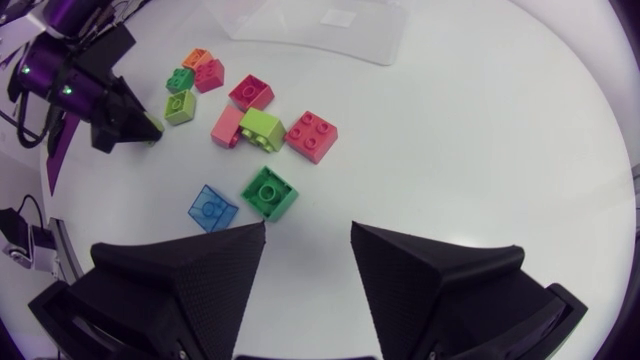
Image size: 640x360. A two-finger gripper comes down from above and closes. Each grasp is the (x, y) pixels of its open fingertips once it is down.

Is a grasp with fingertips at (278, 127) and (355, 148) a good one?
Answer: No

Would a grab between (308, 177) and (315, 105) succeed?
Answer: Yes

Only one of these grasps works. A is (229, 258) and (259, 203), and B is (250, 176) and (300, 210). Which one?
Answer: B

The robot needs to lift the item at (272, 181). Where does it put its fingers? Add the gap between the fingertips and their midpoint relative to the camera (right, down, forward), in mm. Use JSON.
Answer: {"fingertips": [[249, 176], [296, 217]], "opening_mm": 56, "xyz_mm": [-33, 23, 185]}

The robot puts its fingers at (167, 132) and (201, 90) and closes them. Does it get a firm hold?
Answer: No

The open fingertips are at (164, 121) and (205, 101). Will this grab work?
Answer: Yes

